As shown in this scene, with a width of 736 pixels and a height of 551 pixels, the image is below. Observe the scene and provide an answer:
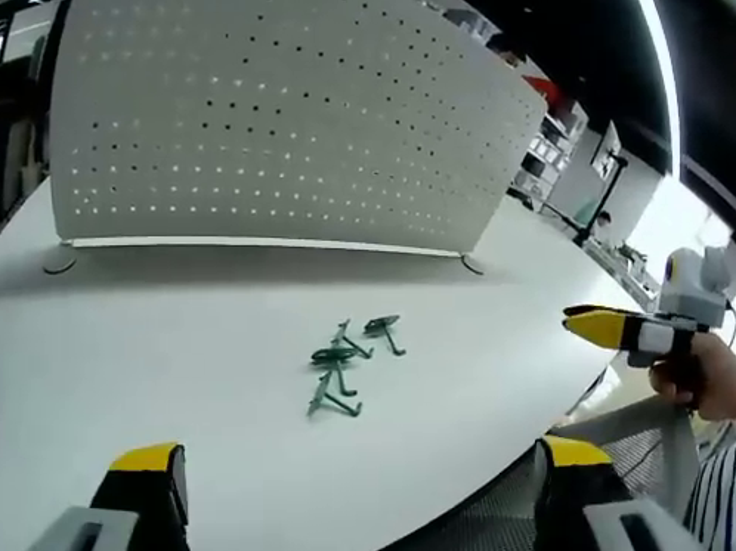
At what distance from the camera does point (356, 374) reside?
0.942 feet

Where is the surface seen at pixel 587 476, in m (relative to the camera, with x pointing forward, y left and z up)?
(0.061, -0.066, -0.058)

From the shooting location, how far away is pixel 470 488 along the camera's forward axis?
219mm

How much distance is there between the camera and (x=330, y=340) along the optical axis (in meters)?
0.312

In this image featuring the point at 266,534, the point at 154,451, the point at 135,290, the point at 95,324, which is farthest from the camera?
the point at 135,290

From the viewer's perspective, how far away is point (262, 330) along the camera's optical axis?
0.290m

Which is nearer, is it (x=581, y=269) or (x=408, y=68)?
(x=408, y=68)

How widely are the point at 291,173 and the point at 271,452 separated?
1.005ft

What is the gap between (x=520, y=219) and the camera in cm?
134.9

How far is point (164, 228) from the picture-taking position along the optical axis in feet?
1.054

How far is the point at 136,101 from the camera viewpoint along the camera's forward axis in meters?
0.216

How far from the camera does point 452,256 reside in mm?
613

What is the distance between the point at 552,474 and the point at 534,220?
5.676ft

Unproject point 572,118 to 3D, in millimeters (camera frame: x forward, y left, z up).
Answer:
(3427, -2985, 2345)

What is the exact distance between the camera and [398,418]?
0.856 ft

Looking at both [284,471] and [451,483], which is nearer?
[284,471]

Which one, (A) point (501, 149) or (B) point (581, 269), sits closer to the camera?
(A) point (501, 149)

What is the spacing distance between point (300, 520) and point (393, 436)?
0.111 m

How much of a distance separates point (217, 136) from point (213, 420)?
0.924ft

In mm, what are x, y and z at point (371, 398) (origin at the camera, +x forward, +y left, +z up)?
(271, -4, -112)

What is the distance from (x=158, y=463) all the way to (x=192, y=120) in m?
0.320

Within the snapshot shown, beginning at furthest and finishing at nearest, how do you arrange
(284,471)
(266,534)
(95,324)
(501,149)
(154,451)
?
1. (501,149)
2. (95,324)
3. (284,471)
4. (266,534)
5. (154,451)

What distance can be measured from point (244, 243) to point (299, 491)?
1.022 ft
